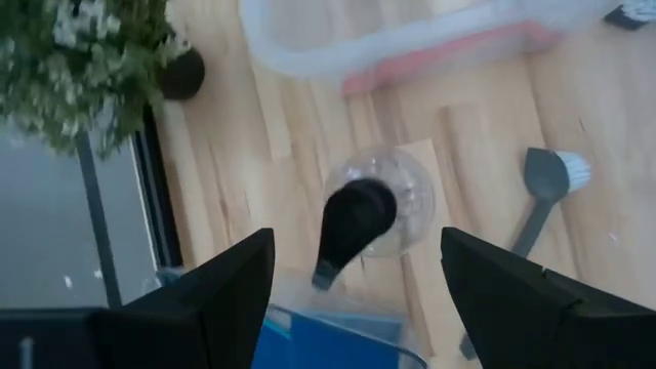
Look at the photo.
| measured depth of the surface at column 5, row 159 | 1.559 m |
| camera depth of the surface at column 244, row 200 | 0.358 m |
| the surface at column 444, row 69 ↔ the surface at column 43, row 296 distance | 1.994 m |
| shallower of the surface at column 444, row 69 and the surface at column 43, row 296 | the surface at column 444, row 69 |
| the surface at column 363, row 291 depth from viewpoint | 0.331 m |
| farther one between the surface at column 311, row 303 and the surface at column 30, row 215 | the surface at column 30, row 215 |
